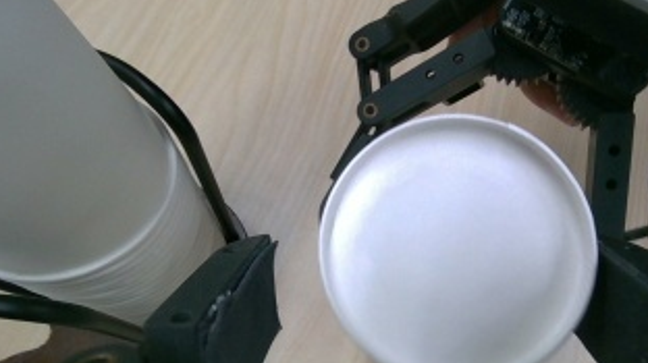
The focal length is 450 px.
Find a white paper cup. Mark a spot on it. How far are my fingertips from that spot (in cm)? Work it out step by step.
Where the fingertips would meet: at (423, 260), depth ≈ 11.2 cm
White paper cup: at (457, 249), depth ≈ 8.8 cm
Ahead = object depth - fingertip depth = 8.8 - 11.2 = -2.4 cm
Right of the fingertips ≈ 0.4 cm
Down from the fingertips ≈ -0.3 cm
Total distance = √(ahead² + right² + down²) = √((-2.4)² + 0.4² + (-0.3)²) = 2.5 cm
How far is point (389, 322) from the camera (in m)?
0.089
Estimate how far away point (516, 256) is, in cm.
8.7
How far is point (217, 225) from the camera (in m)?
0.226
